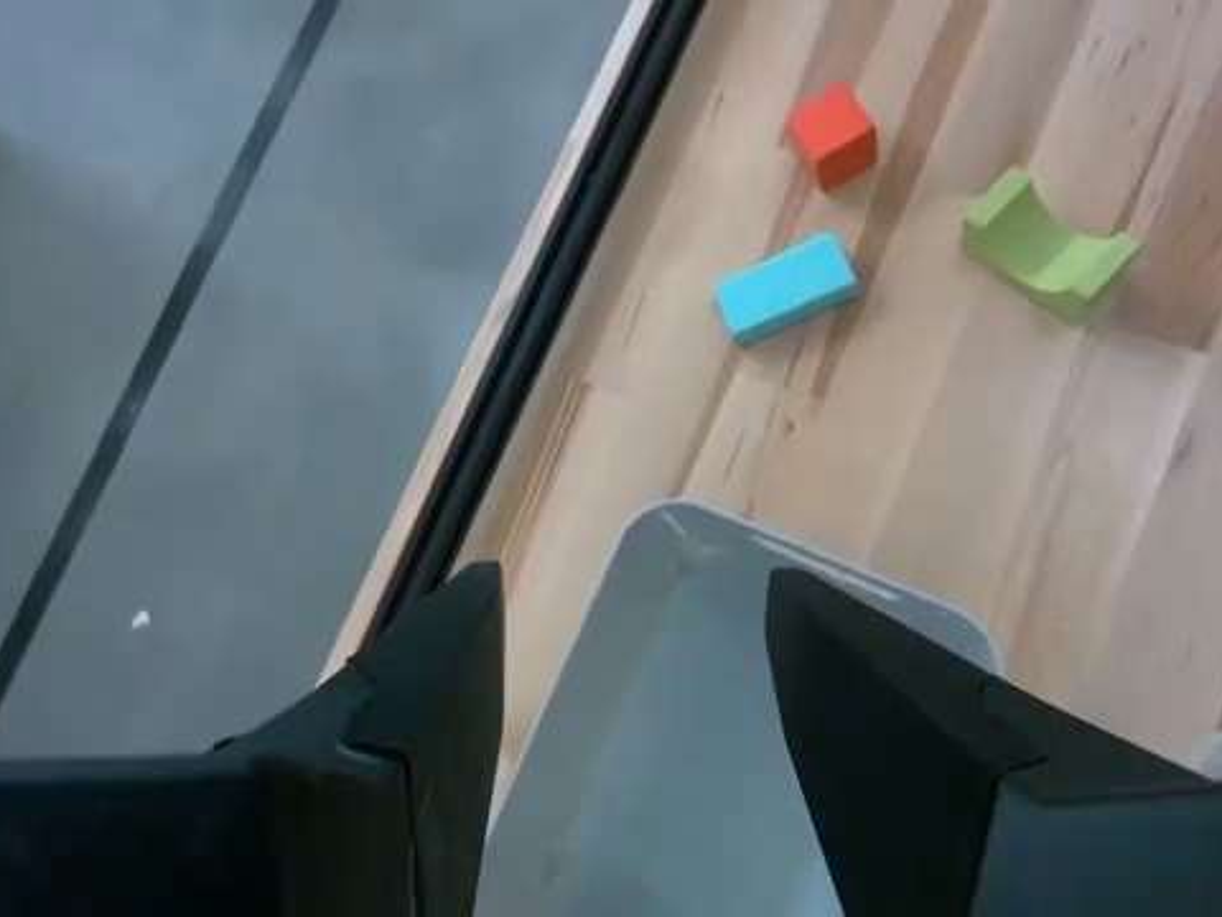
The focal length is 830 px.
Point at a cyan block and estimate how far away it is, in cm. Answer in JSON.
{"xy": [798, 284], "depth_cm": 37.8}
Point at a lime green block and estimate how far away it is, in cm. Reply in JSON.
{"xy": [1052, 263], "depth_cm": 34.5}
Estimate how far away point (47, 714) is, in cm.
164.2
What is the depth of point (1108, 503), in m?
0.329
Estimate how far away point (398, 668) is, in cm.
7.6
